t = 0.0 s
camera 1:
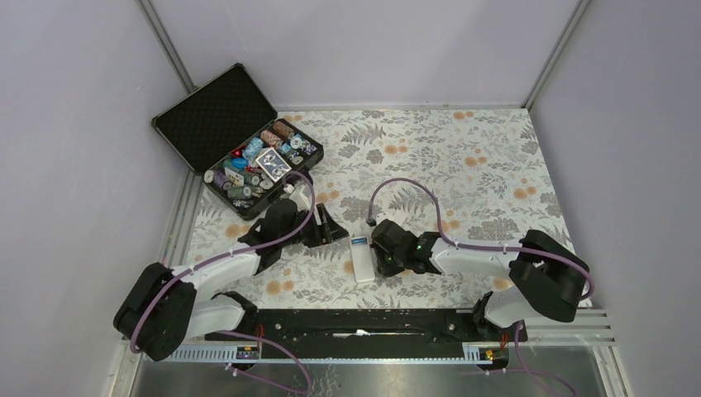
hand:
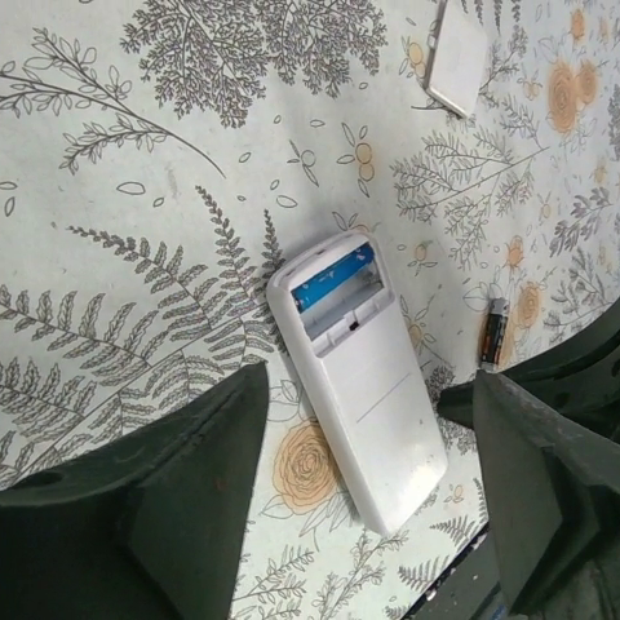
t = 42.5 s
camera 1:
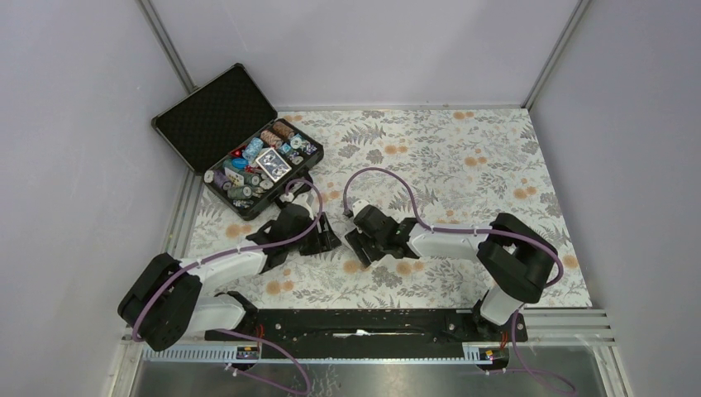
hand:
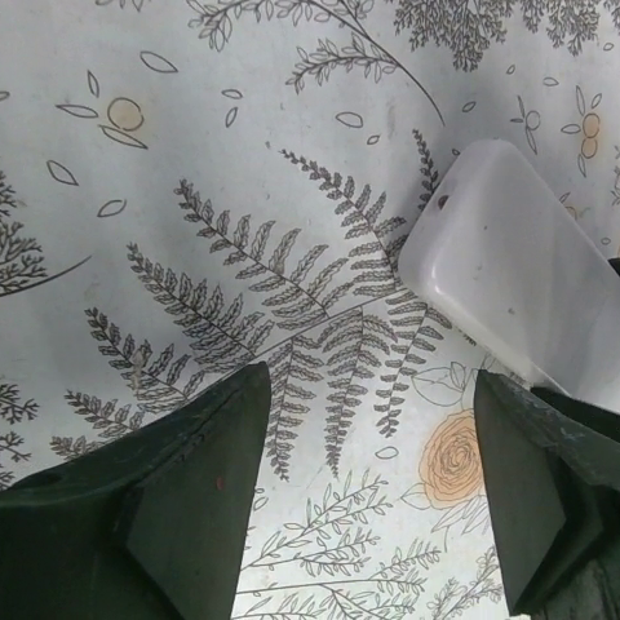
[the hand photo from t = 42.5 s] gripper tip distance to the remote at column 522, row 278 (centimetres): 7
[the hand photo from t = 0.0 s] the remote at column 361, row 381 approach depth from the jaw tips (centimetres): 4
